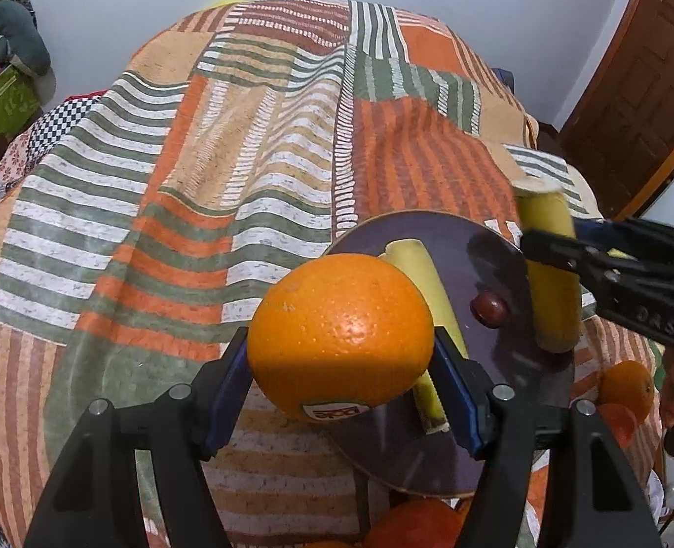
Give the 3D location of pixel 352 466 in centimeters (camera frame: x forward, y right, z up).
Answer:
(13.2, 0.7, -9.9)

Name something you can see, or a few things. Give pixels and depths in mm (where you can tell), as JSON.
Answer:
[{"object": "wooden door", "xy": [639, 97]}, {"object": "striped patchwork bedspread", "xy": [244, 156], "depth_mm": 246}, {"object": "small dark red fruit", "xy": [488, 305], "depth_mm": 181}, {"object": "dark purple plate", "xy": [451, 461], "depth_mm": 136}, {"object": "large orange", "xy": [340, 337], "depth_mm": 80}]

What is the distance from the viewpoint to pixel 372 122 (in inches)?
10.70

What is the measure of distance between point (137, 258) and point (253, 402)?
0.372ft

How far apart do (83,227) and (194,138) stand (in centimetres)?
13.4

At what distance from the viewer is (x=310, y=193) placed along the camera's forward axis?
223 mm

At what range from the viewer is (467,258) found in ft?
0.682

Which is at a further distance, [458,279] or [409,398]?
[458,279]

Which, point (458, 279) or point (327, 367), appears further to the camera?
point (458, 279)

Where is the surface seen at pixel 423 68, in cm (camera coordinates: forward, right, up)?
(35.8, 12.6, 30.0)

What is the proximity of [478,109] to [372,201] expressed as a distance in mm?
289

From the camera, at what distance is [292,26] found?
1.093ft

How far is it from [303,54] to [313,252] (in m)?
0.310

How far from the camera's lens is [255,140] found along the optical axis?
258mm

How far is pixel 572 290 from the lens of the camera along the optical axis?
140 millimetres

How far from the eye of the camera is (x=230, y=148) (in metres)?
0.241

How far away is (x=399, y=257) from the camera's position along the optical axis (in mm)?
172

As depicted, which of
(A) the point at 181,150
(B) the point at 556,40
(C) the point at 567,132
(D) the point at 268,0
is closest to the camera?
(A) the point at 181,150
